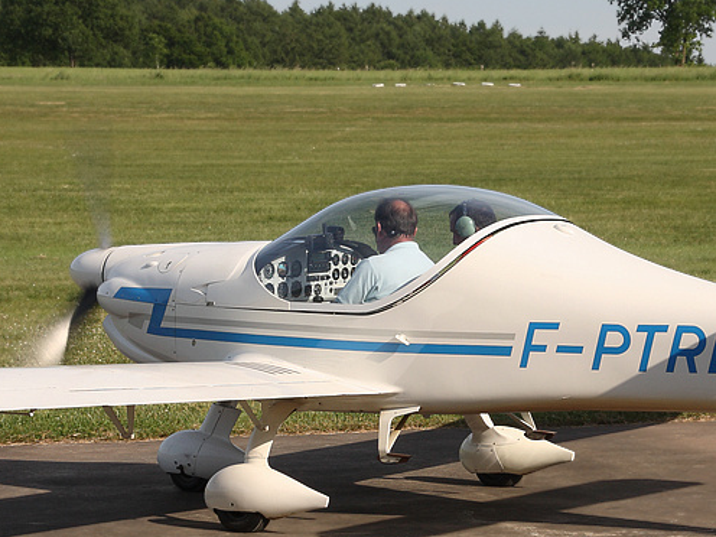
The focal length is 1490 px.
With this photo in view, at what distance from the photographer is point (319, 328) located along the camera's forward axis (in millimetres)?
9250

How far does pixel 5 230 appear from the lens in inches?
1176

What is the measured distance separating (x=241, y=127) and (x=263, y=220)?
2382 centimetres

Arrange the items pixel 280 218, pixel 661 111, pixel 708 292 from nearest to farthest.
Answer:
pixel 708 292, pixel 280 218, pixel 661 111

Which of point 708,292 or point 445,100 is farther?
point 445,100

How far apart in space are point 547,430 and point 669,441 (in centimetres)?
98

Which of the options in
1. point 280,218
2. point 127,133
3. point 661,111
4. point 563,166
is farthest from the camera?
point 661,111

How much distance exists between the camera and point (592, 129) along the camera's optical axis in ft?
175

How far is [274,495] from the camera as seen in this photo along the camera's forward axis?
28.5 feet

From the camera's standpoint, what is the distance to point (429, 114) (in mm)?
58665

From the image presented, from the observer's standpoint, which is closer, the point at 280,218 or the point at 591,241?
the point at 591,241

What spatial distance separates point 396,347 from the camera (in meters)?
8.97

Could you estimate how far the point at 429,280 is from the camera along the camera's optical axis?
29.3 feet

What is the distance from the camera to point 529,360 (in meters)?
8.61

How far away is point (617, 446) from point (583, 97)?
59.2 m

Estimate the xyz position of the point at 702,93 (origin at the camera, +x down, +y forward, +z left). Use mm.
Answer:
(-8491, 72561, -16709)

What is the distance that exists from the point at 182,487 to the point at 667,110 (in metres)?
54.1

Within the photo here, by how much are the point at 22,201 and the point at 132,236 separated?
714 cm

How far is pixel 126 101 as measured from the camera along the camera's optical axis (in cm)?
6426

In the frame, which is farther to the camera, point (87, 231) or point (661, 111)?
point (661, 111)

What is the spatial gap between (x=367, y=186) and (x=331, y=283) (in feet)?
82.7

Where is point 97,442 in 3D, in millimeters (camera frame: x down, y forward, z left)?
(1378, 11815, 2060)

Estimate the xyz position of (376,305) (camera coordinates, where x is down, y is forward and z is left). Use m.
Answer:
(0.22, 9.04, -0.11)
